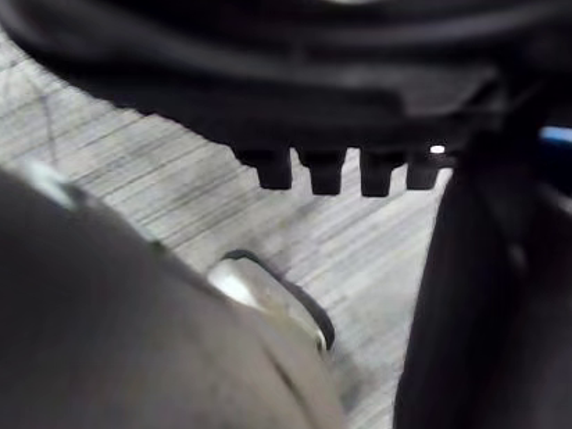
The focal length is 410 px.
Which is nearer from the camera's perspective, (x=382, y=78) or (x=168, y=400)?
(x=382, y=78)

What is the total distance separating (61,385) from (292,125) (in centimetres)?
5.4

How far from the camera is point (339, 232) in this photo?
2.052 feet

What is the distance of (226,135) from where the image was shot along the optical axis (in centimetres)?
7.4

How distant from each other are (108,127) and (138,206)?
0.11 m

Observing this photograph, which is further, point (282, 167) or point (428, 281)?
point (282, 167)

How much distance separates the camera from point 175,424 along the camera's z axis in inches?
3.46

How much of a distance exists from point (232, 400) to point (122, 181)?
52.4 cm

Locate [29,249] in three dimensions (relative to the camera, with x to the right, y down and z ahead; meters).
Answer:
(-0.044, 0.006, 0.080)

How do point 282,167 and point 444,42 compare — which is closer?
point 444,42

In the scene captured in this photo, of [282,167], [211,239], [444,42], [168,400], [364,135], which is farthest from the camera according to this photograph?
[211,239]

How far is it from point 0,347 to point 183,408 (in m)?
0.04

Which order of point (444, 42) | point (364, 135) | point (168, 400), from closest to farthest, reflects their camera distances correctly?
point (444, 42), point (364, 135), point (168, 400)

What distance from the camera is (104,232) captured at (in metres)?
0.12

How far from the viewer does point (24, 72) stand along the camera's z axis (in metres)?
0.57

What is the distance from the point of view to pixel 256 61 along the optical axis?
0.05 meters

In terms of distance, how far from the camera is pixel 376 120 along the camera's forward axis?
0.06 metres

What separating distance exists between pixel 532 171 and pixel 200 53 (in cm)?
4.0

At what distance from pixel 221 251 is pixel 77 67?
559mm

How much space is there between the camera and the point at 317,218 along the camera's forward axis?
619mm

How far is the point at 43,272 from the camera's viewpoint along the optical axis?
7.9 cm

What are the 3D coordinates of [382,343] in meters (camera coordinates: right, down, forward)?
(0.158, 0.212, 0.658)

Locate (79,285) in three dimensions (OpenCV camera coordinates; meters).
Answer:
(-0.038, 0.013, 0.084)
